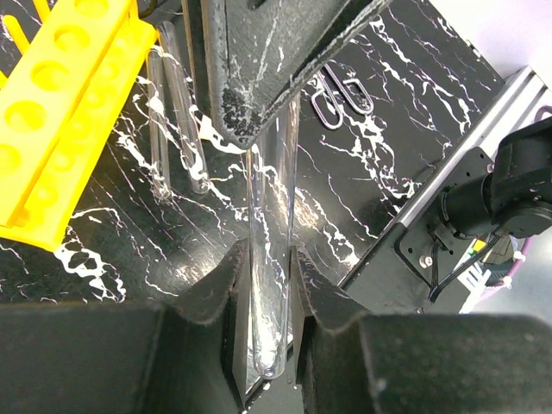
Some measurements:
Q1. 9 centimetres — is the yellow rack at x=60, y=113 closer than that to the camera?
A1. No

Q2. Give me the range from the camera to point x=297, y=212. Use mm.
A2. ~347 millimetres

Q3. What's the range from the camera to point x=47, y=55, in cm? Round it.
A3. ~22 centimetres

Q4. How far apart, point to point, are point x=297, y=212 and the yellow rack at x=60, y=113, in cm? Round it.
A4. ~22 centimetres

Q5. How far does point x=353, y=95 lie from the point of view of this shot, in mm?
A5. ~404 millimetres

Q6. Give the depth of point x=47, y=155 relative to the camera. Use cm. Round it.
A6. ~21 centimetres

